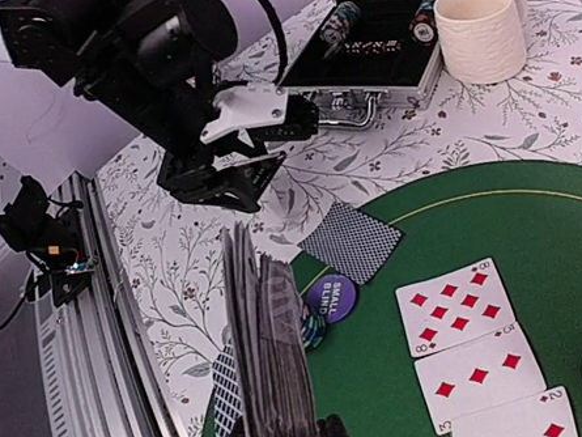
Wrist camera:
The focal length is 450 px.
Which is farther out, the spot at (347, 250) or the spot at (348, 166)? the spot at (348, 166)
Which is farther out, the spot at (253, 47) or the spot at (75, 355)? the spot at (253, 47)
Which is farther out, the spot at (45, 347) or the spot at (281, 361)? the spot at (45, 347)
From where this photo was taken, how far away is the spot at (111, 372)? about 45.3 cm
